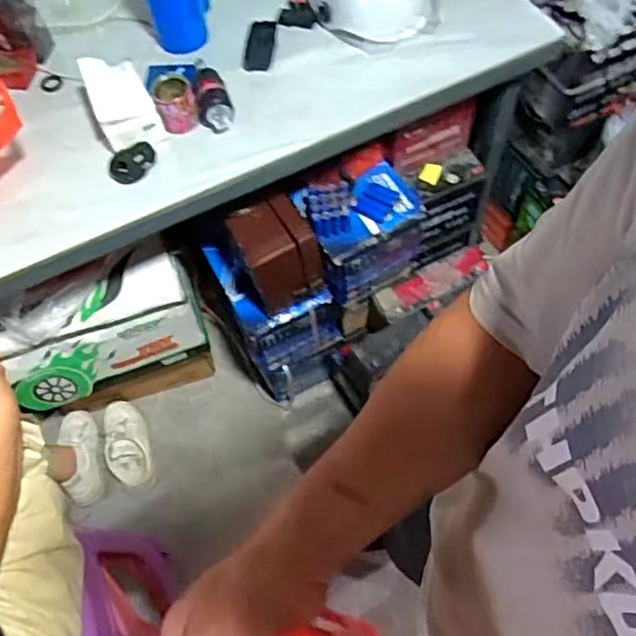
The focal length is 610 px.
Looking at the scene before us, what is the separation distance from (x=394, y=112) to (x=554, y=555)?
2.799 ft

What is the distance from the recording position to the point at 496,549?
391 mm

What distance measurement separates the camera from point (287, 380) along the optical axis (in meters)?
1.491

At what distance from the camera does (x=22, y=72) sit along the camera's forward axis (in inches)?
43.70

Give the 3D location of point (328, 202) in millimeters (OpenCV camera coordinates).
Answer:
(18, -214, 1138)

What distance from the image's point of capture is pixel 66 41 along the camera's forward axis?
1.134 meters

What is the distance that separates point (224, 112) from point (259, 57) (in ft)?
0.552

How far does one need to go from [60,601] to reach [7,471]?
212 millimetres

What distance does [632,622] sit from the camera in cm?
27.4

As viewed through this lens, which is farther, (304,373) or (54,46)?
(304,373)

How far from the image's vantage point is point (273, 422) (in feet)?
5.182

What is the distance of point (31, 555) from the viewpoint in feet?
2.614

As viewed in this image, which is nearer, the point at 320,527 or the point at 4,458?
the point at 320,527

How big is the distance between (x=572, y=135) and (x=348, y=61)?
1.892ft

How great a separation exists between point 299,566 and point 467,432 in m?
0.147

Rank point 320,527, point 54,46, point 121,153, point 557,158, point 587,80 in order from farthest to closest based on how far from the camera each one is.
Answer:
point 557,158 → point 587,80 → point 54,46 → point 121,153 → point 320,527

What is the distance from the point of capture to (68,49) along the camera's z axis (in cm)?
113.1

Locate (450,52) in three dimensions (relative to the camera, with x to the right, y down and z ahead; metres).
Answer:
(0.236, -0.472, 1.104)

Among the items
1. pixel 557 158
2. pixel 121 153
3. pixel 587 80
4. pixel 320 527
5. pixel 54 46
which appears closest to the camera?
pixel 320 527

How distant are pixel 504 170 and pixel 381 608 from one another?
1.105 meters

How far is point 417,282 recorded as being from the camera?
4.445ft

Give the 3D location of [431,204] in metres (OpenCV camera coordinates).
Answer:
(0.229, -0.230, 1.249)

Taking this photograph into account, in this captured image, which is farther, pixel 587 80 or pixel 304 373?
pixel 304 373
